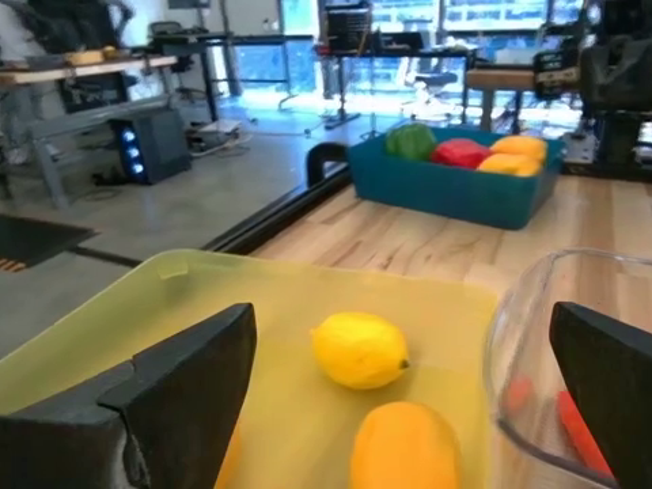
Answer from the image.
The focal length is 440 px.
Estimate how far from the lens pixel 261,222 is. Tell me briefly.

In this image, the depth of pixel 261,222 is roughly 51.6 centimetres.

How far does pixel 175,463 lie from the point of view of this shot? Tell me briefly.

Relative to the camera, pixel 175,463 sits at a depth of 7.3 centimetres.

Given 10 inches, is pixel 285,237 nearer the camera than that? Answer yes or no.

no

